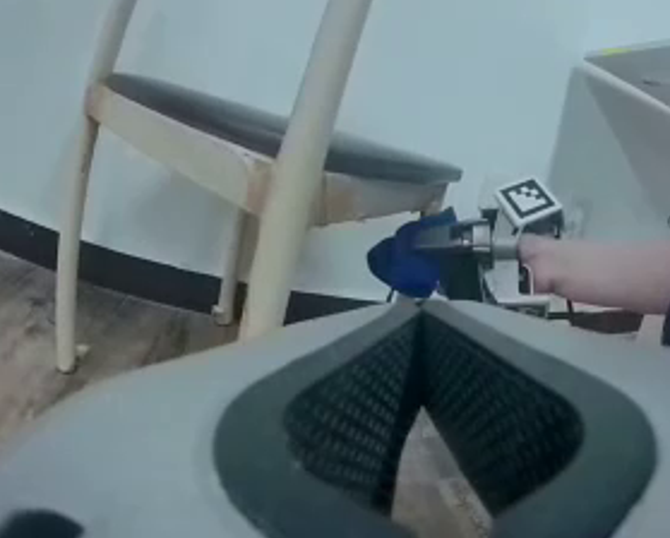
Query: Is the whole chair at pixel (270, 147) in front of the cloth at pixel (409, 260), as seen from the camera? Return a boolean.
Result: True
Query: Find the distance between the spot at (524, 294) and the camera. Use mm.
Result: 382 millimeters.
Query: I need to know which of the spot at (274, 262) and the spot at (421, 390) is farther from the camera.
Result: The spot at (274, 262).
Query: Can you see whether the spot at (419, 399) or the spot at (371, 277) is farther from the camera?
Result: The spot at (371, 277).
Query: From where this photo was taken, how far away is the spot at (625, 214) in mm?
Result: 859 millimeters.
